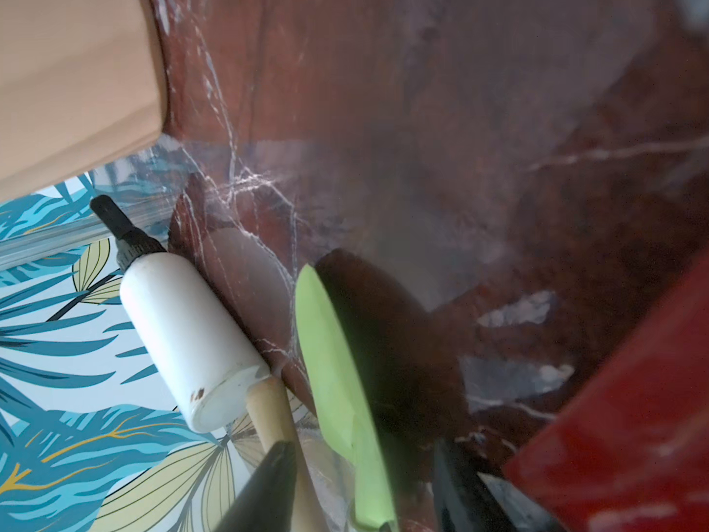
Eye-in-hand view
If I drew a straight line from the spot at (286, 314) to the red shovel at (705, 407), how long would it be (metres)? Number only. 0.130
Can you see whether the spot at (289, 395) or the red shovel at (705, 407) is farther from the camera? spot at (289, 395)
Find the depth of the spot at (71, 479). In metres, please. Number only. 0.459
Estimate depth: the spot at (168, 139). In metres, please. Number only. 0.176
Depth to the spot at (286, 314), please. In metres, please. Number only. 0.147
